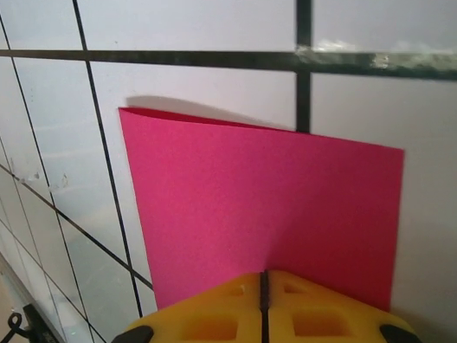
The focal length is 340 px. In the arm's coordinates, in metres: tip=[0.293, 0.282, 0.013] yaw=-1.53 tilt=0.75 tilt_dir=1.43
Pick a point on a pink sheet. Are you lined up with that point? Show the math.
Pink sheet: pixel (237, 199)
Where the gripper would land if lowered straight down: (272, 284)
Error right in the picture ≈ -0.009 m
Error up in the picture ≈ 0.025 m
Picture right, in the arm's axes = (cos(yaw), sin(yaw)) = (cos(-1.53), sin(-1.53)) = (0.041, -0.999)
Picture up, in the arm's axes = (-sin(yaw), cos(yaw)) = (0.999, 0.041)
Move = error right × picture right + error up × picture up = -0.009 × (0.041, -0.999) + 0.025 × (0.999, 0.041) = (0.025, 0.010) m
Target = tip + move = (0.293, 0.282) + (0.025, 0.010) = (0.318, 0.292) m
Distance to move = √(0.025² + 0.010²) = 0.027 m
Lined up (within 0.02 m)? 0.027 ≥ 0.02, so no
